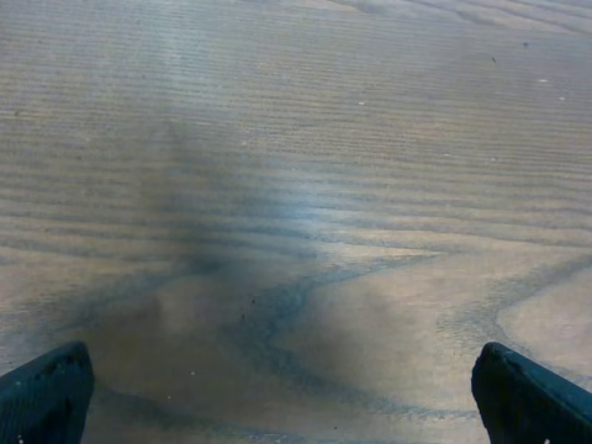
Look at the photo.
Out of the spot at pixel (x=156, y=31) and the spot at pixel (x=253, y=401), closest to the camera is the spot at pixel (x=253, y=401).
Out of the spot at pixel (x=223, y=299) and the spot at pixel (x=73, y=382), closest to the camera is the spot at pixel (x=73, y=382).
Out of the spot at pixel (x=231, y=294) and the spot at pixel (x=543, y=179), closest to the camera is the spot at pixel (x=231, y=294).
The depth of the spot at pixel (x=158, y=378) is 16.0 centimeters.
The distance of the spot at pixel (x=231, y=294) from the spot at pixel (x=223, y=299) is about 0.4 centimeters.
